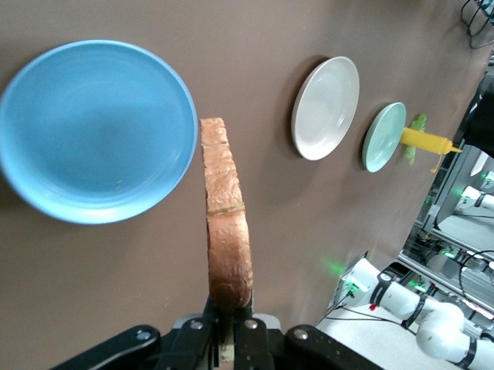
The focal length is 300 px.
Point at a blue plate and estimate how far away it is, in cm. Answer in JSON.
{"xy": [98, 119], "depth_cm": 31.6}
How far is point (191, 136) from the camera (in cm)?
38.0
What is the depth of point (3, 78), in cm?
25.5
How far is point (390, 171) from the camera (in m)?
1.04
